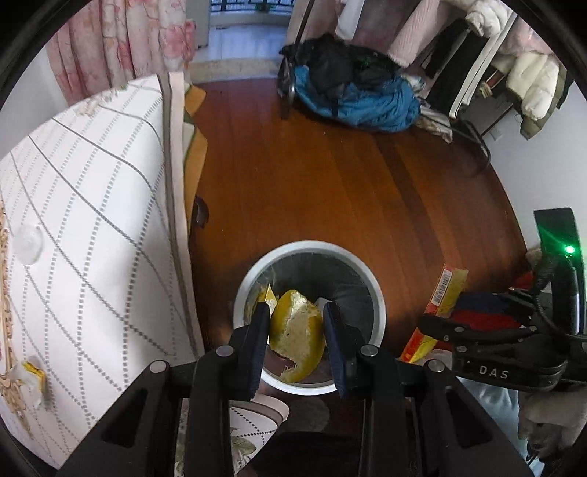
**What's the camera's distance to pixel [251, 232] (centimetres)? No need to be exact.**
65 centimetres

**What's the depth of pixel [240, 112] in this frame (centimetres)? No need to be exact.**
79 centimetres

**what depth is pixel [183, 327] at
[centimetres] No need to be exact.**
21 centimetres

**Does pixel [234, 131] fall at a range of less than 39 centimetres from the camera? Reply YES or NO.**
NO

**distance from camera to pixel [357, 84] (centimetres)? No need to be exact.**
65 centimetres

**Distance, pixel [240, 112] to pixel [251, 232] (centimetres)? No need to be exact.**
55 centimetres

